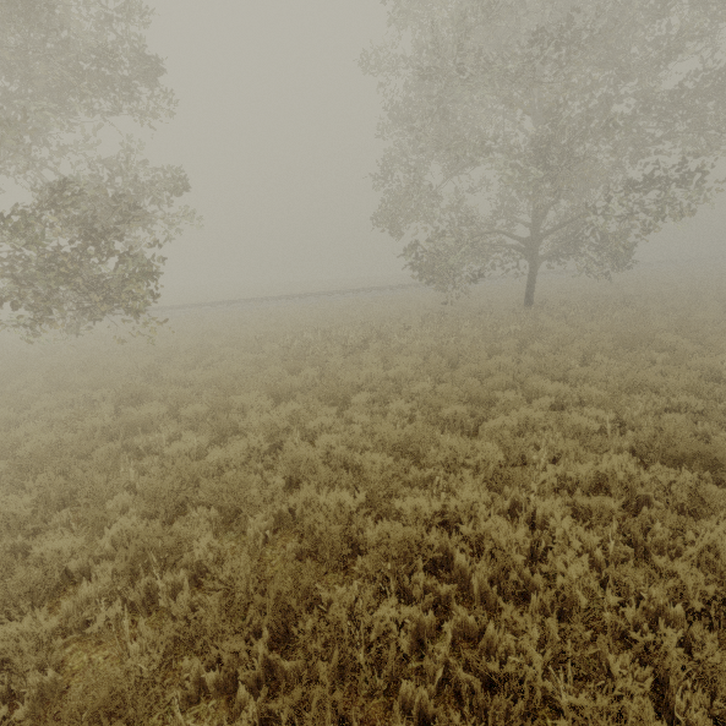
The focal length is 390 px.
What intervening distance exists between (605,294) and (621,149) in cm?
779

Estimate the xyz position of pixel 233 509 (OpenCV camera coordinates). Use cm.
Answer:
(-182, 206, 545)

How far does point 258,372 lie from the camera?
38.5 feet

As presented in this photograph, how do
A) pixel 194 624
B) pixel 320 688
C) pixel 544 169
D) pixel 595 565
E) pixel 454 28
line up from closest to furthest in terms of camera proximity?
pixel 320 688 < pixel 194 624 < pixel 595 565 < pixel 454 28 < pixel 544 169

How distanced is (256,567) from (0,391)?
12551 millimetres

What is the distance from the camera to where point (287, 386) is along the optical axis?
996 centimetres

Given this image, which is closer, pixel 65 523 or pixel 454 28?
pixel 65 523

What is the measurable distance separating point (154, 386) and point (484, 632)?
9528mm

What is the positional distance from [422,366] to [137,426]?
22.5ft

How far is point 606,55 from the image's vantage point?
560 inches

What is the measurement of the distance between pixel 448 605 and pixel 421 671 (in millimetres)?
743

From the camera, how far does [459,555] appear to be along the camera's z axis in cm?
420

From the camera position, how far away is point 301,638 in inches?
126

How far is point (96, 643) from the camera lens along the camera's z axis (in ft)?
12.4

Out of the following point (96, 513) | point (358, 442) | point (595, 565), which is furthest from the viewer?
point (358, 442)

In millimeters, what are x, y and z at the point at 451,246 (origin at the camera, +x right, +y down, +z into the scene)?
(4338, -5731, 19419)

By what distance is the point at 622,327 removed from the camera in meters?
13.5

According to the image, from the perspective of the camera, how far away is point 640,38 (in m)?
13.2

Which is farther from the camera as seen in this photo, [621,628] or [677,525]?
[677,525]

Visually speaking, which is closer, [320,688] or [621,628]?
[320,688]

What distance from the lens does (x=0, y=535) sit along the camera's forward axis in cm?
508

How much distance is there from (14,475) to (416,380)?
823 cm
